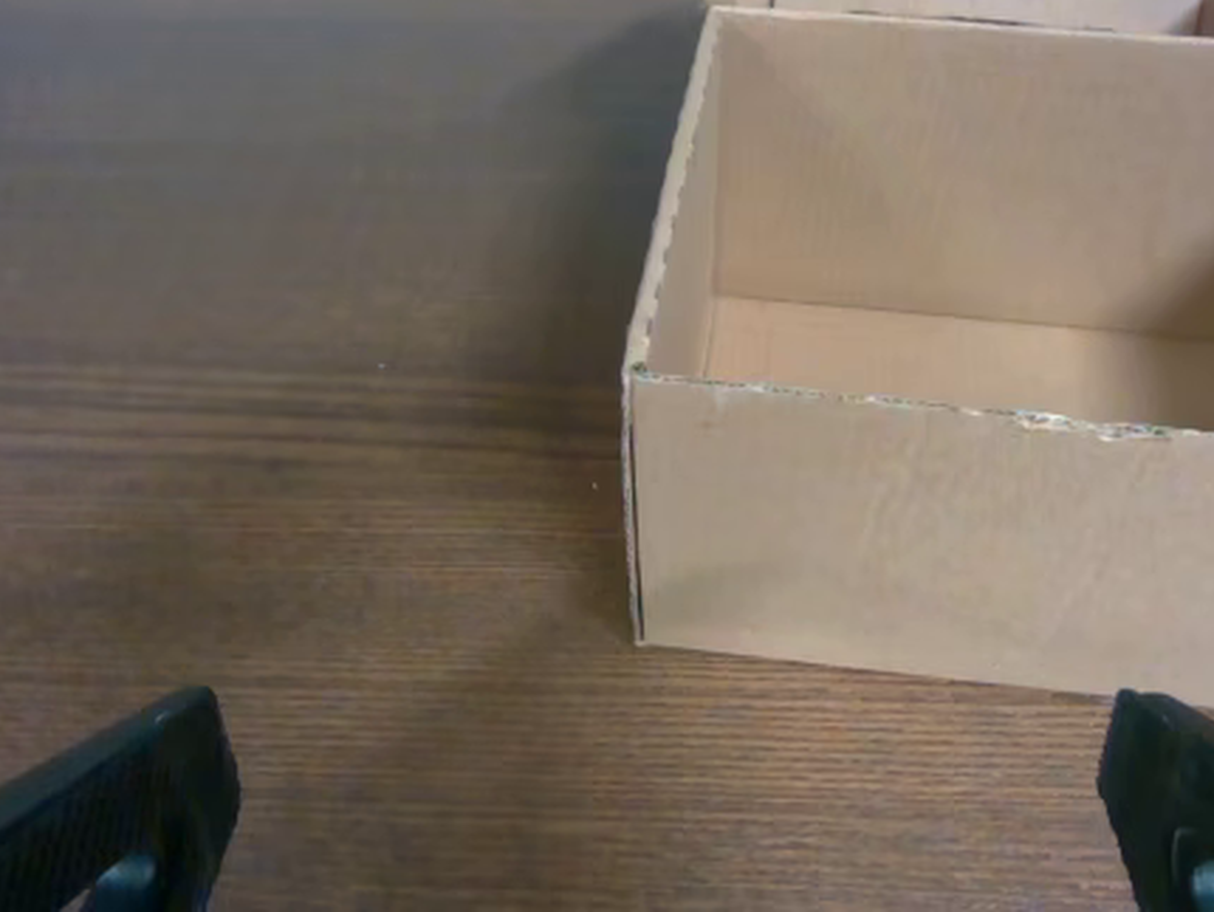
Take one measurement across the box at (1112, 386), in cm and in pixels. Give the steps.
True size: about 16.8 cm
Endpoints: (1092, 694), (1136, 35)
Size in pixels = sqrt((1136 - 1092)^2 + (694 - 35)^2) = 660 px
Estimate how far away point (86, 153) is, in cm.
37.7
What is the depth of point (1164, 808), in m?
0.084
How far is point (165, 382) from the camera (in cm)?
29.4
